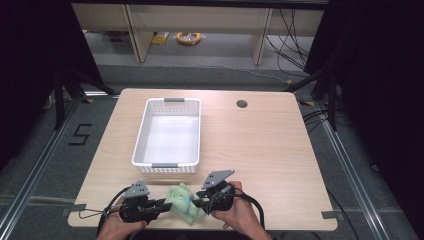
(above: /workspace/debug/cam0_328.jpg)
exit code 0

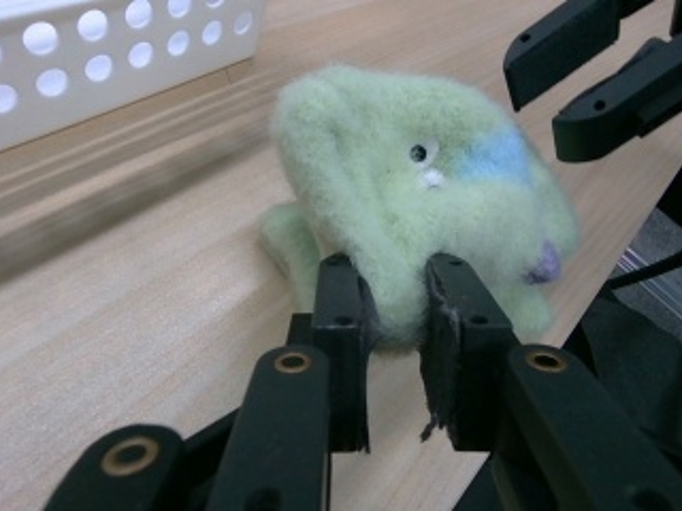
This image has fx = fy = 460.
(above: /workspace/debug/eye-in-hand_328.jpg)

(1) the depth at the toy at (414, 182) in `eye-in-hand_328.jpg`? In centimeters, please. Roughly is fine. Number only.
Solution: 10
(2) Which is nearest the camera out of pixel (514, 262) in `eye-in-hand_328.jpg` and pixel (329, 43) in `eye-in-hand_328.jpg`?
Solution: pixel (514, 262) in `eye-in-hand_328.jpg`
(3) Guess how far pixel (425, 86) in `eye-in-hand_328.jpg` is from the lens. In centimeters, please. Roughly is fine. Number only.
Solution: 10
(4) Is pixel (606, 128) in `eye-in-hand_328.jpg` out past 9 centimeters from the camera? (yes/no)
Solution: Yes.
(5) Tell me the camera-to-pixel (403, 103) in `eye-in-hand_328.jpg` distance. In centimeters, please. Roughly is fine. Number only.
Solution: 10
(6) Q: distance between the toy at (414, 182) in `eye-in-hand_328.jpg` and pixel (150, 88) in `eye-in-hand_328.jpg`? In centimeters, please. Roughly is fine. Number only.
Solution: 12
